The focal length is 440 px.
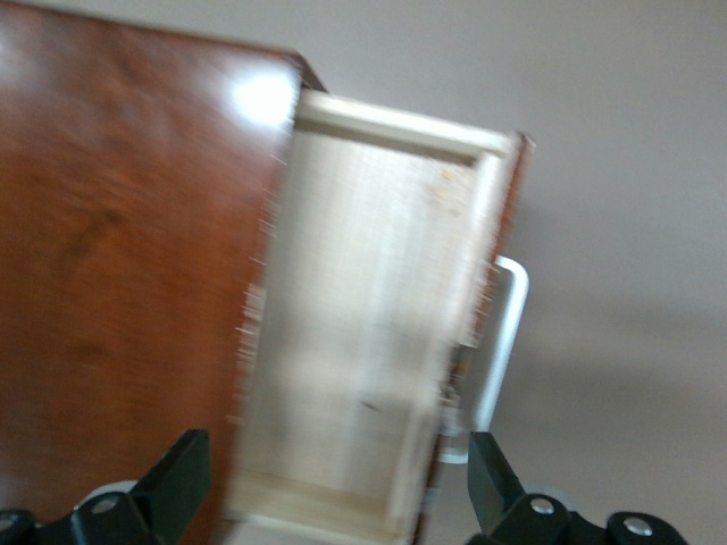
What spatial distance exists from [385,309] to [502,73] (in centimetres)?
27.4

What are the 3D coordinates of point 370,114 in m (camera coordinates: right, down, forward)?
(0.003, -0.109, 0.293)

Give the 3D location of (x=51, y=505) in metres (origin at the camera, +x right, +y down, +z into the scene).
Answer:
(-0.224, 0.163, 0.311)

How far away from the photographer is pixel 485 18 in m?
0.436

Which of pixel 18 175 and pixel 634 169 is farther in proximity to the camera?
pixel 634 169

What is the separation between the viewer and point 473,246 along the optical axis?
310 millimetres

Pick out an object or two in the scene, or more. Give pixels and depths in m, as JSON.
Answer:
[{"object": "handle", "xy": [499, 341], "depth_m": 0.335}, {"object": "tray", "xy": [375, 341], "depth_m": 0.366}]

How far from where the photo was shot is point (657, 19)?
422 millimetres

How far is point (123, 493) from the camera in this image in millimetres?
111

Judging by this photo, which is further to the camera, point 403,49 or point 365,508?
point 403,49

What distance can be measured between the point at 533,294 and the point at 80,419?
417 millimetres

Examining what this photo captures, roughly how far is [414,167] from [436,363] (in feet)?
0.501

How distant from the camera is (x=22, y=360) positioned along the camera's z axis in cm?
29.7

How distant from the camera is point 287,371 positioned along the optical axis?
37.0 cm

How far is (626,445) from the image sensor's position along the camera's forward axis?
478mm

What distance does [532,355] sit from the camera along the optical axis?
0.475 metres

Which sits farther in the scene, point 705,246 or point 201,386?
point 705,246

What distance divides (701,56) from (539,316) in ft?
0.965
